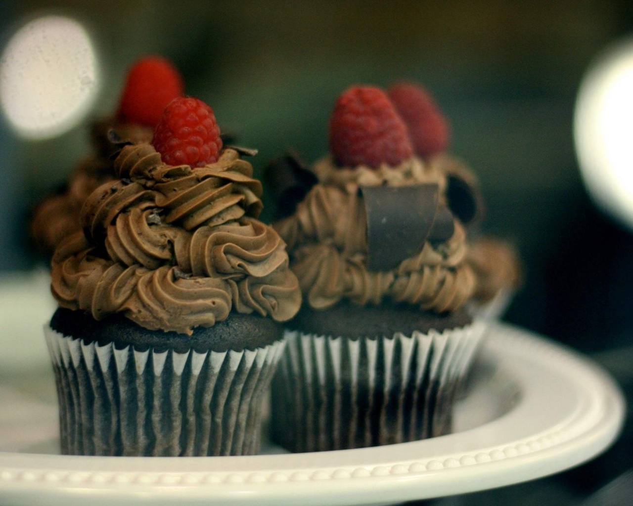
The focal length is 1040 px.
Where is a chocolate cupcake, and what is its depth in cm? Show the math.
Pixel: (373, 291)
Endpoints: (366, 446), (381, 92)
Apparent size = √((381 − 366)² + (446 − 92)²) = 354 px
Actual size ≈ 10.9 cm
Depth = focal length × actual size ÷ apparent size = 1040 × 10.9 ÷ 354 = 32.0 cm
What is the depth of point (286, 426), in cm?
32.9
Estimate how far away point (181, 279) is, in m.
0.28
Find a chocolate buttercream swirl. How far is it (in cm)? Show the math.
Pixel: (176, 246)
Endpoints: (60, 245), (284, 250)
Apparent size = √((284 − 60)² + (250 − 245)²) = 224 px
Actual size ≈ 6.2 cm
Depth = focal length × actual size ÷ apparent size = 1040 × 6.2 ÷ 224 = 28.8 cm
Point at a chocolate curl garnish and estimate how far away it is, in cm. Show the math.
Pixel: (402, 222)
Endpoints: (367, 246), (438, 198)
Apparent size = √((438 − 367)² + (246 − 198)²) = 86 px
Actual size ≈ 2.6 cm
Depth = focal length × actual size ÷ apparent size = 1040 × 2.6 ÷ 86 = 31.4 cm
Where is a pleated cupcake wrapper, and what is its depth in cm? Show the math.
Pixel: (158, 398)
Endpoints: (58, 396), (262, 401)
Apparent size = √((262 − 58)² + (401 − 396)²) = 204 px
Actual size ≈ 5.8 cm
Depth = focal length × actual size ÷ apparent size = 1040 × 5.8 ÷ 204 = 29.6 cm
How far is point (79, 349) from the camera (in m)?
0.29
